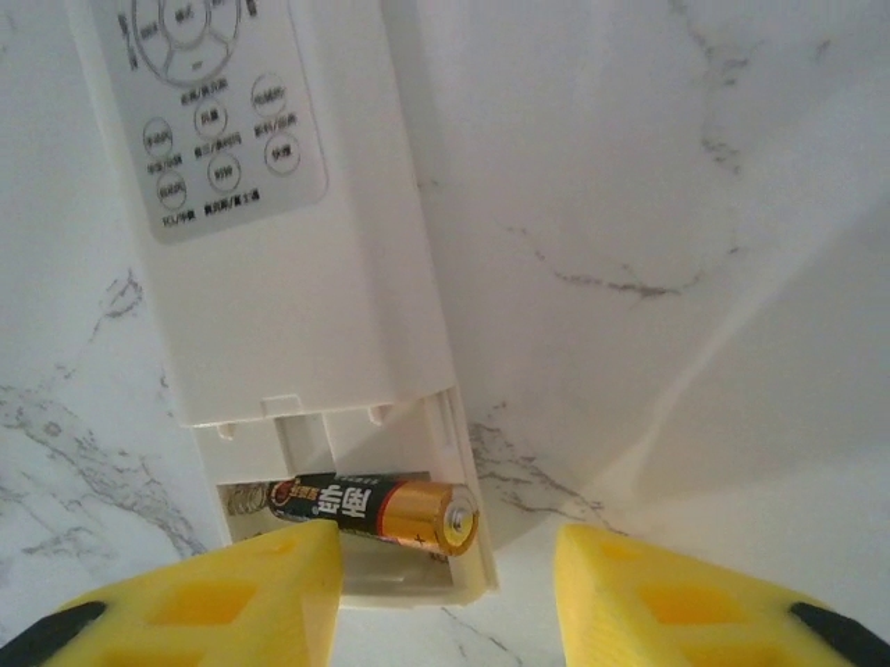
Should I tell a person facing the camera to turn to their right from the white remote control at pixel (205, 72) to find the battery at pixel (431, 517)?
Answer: no
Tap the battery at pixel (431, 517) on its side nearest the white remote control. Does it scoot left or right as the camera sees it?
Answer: right
